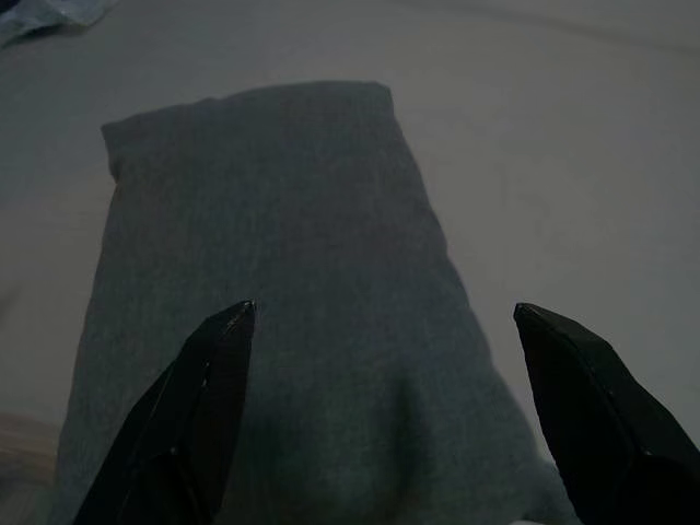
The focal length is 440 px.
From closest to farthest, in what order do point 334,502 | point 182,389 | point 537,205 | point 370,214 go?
1. point 182,389
2. point 334,502
3. point 370,214
4. point 537,205

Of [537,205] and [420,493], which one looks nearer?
[420,493]

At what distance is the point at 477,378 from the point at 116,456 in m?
0.179

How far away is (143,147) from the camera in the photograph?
34.9 centimetres

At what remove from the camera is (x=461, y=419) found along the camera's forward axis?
20.0 centimetres

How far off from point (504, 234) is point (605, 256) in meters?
0.095

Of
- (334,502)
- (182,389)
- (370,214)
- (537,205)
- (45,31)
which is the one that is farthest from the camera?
(45,31)

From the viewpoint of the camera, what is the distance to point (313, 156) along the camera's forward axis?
31.5cm

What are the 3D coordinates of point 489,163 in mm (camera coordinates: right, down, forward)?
(156, -105, 497)

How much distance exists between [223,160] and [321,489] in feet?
0.741

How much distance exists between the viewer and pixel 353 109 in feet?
1.189

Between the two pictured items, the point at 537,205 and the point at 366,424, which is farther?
the point at 537,205

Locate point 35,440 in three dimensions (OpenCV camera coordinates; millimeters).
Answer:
(-223, 130, 312)

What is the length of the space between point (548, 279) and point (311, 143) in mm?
239

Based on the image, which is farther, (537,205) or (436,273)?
(537,205)

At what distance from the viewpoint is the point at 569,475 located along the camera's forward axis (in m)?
0.084

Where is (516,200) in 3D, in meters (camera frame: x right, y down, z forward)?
(0.172, -0.058, 0.459)

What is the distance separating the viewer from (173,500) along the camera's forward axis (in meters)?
0.068

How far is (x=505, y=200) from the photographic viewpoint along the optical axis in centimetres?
45.7

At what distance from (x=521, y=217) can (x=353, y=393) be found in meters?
0.309

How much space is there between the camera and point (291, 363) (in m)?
0.215

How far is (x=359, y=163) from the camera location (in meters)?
0.311
